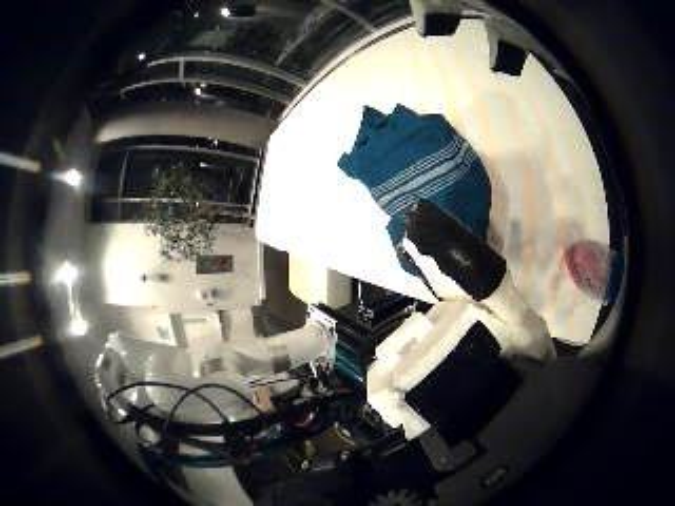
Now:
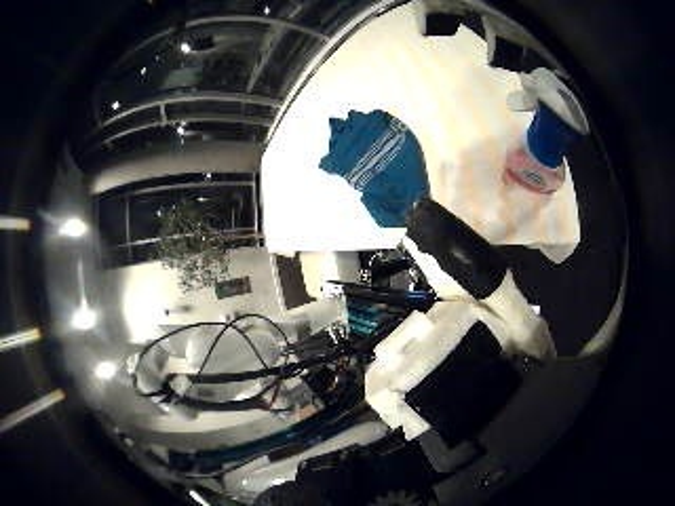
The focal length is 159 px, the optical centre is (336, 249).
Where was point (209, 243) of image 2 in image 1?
[199, 214]
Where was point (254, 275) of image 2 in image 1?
[238, 255]
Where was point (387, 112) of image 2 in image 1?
[448, 122]
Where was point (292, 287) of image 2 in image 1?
[274, 279]
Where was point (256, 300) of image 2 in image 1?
[236, 281]
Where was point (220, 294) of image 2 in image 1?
[200, 269]
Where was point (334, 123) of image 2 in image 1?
[371, 114]
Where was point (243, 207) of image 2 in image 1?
[241, 183]
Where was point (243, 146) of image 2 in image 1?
[255, 119]
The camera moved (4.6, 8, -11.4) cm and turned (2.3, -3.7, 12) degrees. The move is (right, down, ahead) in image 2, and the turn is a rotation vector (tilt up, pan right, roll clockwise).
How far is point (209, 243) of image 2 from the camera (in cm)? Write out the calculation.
Match in image 1: (199, 214)
Lens distortion: too large to triangulate
Estimated depth ≈ 184.0 cm
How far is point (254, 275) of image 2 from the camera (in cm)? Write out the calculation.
Match in image 1: (238, 255)
Lens distortion: too large to triangulate
Estimated depth ≈ 304.9 cm
